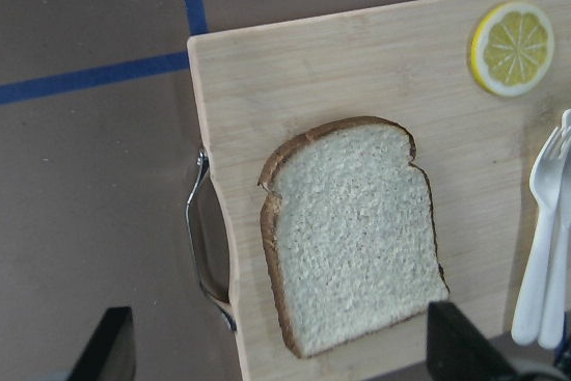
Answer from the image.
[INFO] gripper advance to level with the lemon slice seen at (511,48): 148mm
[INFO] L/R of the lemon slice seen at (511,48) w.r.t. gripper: right
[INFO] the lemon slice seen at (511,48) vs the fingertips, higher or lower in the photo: higher
